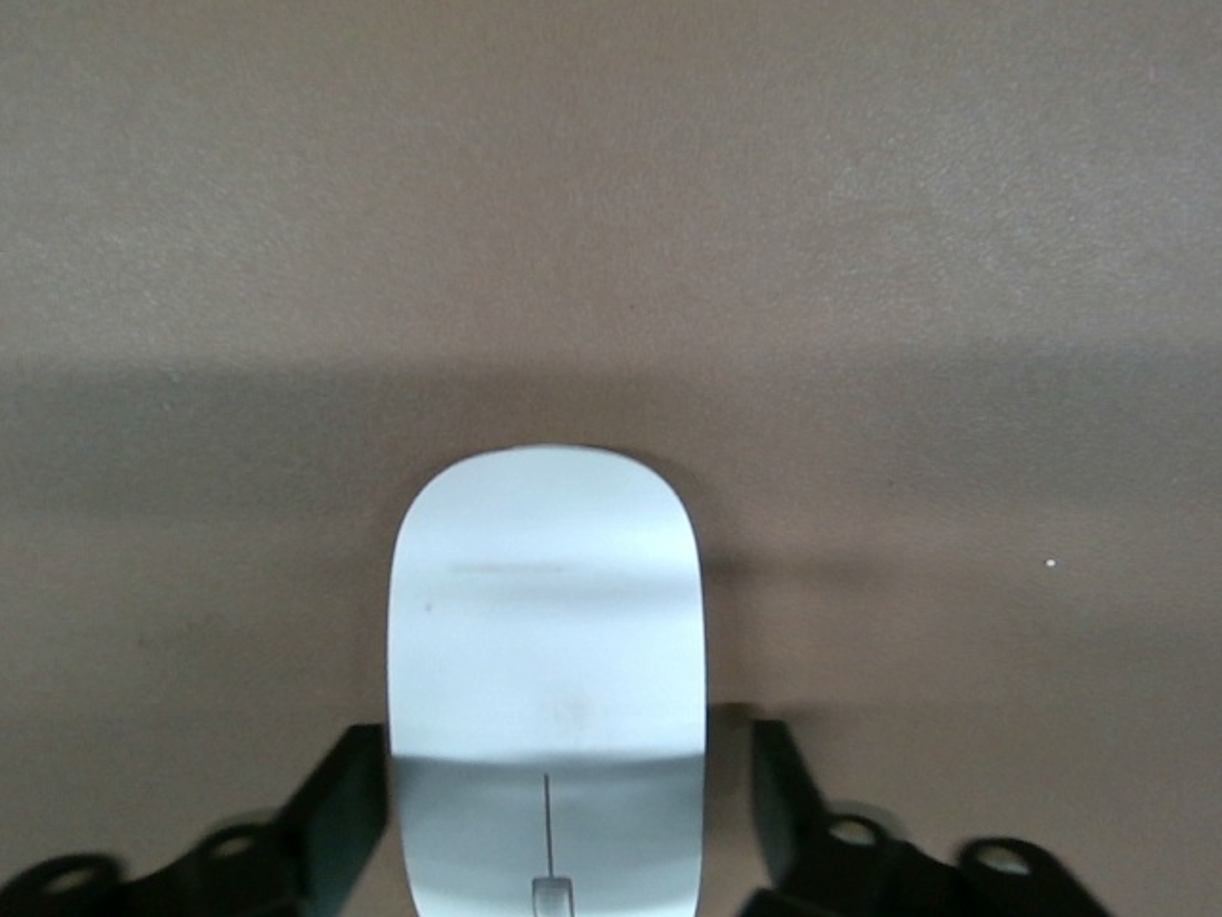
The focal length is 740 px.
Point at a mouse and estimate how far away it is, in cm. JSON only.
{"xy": [545, 631], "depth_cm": 13.3}
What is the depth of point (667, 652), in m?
0.133
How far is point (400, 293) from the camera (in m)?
0.137
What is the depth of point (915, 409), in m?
0.140
